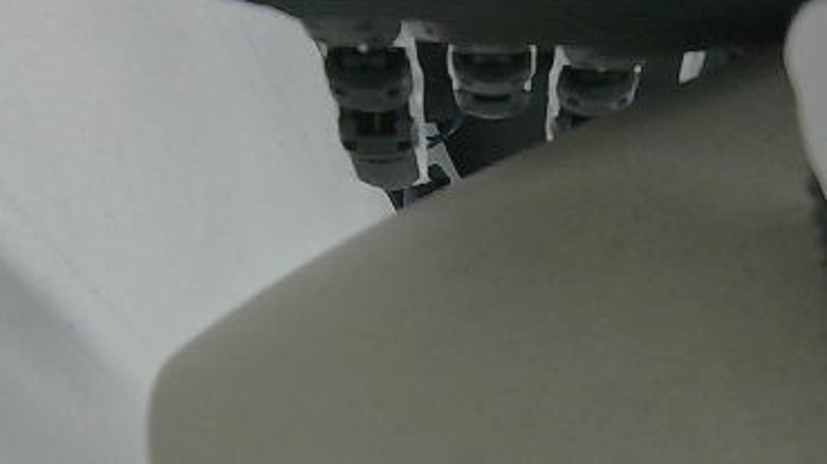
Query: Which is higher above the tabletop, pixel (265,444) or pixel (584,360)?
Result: Pixel (584,360) is higher.
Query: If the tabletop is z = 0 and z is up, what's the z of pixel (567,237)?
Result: It's 18.0 cm up.
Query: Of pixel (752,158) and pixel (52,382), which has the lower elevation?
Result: Pixel (52,382) is lower.
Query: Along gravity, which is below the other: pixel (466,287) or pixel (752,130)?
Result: Pixel (466,287) is lower.
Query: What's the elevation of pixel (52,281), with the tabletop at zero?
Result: It's 0.0 cm up.
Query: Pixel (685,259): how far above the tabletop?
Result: It's 19.1 cm up.
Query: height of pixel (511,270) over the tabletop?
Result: It's 17.3 cm up.
